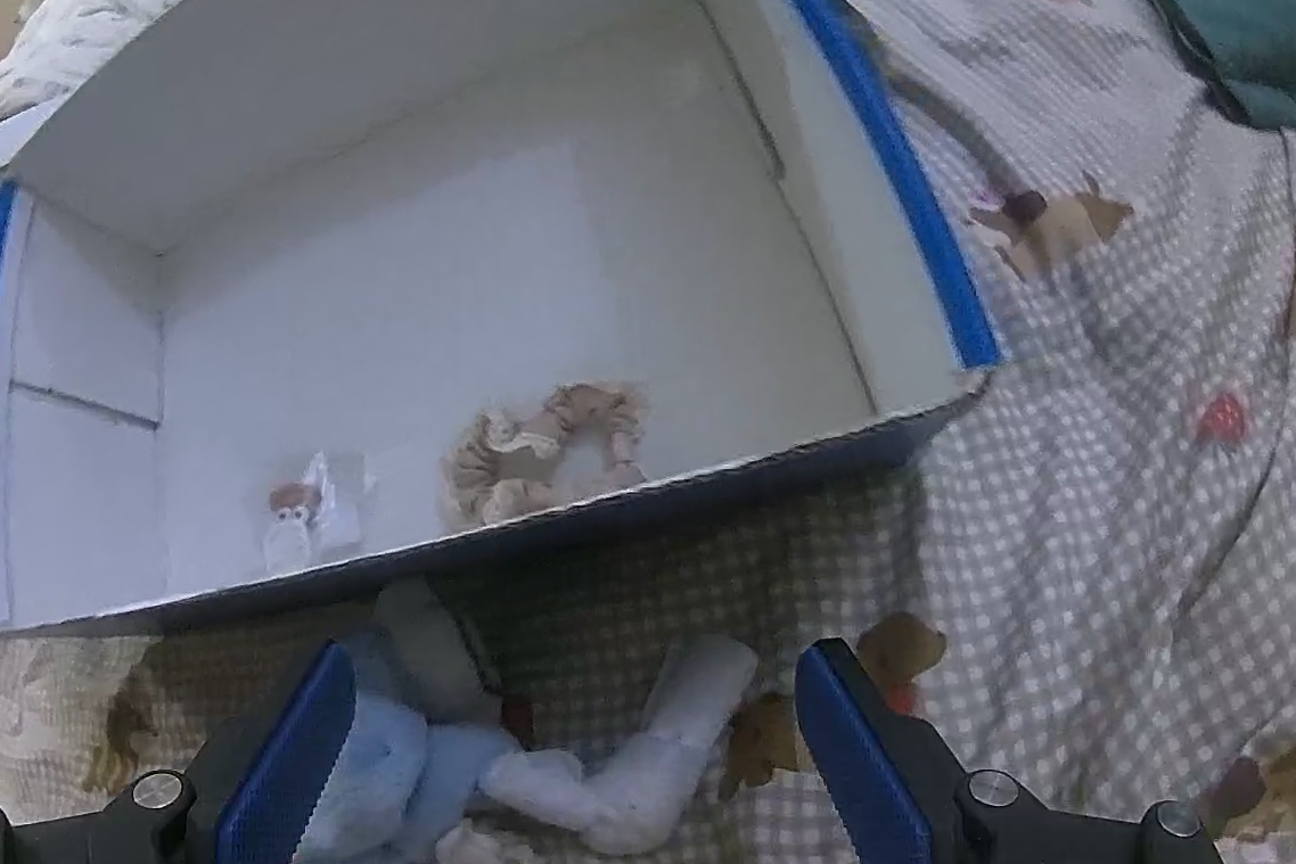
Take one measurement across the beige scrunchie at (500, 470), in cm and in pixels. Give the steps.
Real size ≈ 7.4 cm
Edge pixels: (443, 477), (641, 424)
Size in the image = sqrt((641 - 443)^2 + (477 - 424)^2) = 205 px
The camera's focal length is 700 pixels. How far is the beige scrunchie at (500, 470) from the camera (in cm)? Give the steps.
Distance from the camera = focal length * real size / size in the image = 700 * 7.4 / 205 = 25.3 cm
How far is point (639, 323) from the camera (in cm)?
24.4
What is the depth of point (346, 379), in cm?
28.3
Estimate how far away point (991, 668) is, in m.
0.157
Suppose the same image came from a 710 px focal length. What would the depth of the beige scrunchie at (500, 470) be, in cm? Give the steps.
Distance from the camera = focal length * real size / size in the image = 710 * 7.4 / 205 = 25.6 cm
